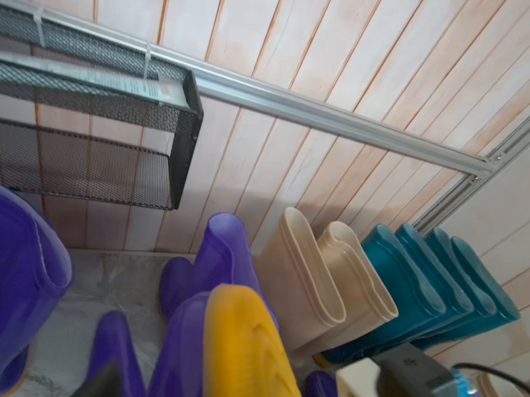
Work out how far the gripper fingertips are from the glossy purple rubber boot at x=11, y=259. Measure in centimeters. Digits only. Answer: 28.6
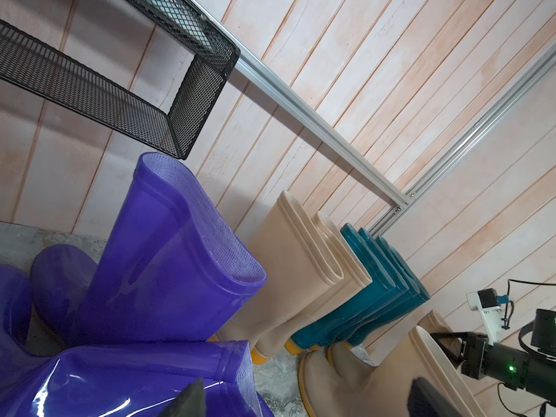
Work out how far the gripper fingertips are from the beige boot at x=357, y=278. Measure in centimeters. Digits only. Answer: 33.5
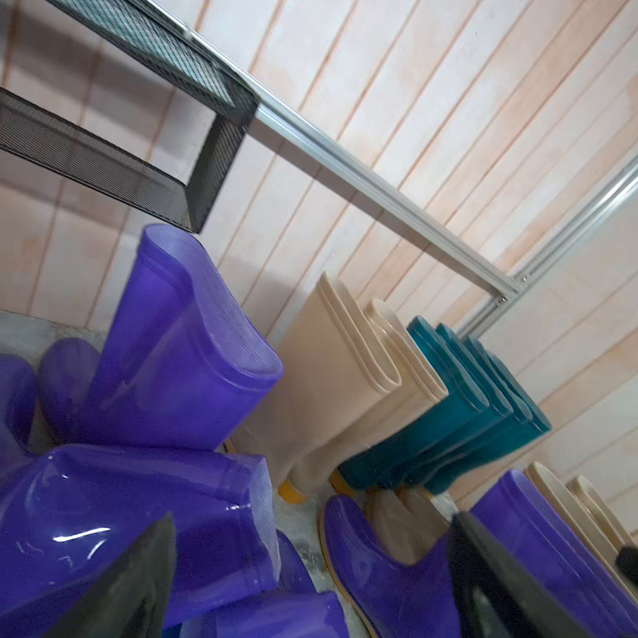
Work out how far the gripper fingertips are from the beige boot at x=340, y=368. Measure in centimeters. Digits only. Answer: 27.9
